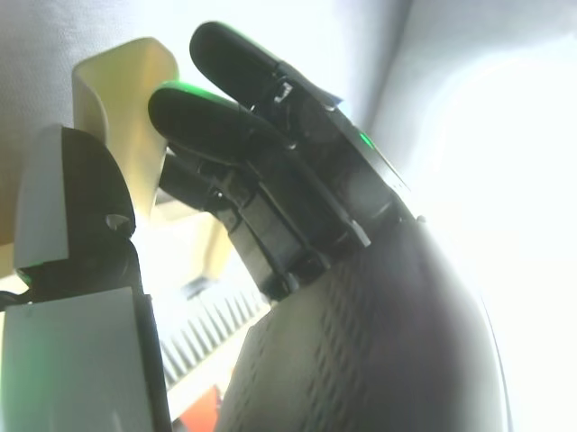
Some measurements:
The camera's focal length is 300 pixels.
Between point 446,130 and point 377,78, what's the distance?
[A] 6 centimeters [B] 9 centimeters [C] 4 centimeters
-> B
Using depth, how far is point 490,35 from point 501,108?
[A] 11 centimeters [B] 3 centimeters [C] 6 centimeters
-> C
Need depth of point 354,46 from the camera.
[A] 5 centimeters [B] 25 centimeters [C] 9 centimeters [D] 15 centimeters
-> B
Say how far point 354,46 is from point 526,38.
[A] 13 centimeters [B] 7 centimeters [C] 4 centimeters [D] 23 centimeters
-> A
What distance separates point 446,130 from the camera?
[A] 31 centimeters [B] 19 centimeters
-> A
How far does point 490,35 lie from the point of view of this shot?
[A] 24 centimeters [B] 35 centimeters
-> A
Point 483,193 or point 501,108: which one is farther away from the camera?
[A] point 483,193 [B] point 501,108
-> A
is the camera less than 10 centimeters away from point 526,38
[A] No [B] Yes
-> A
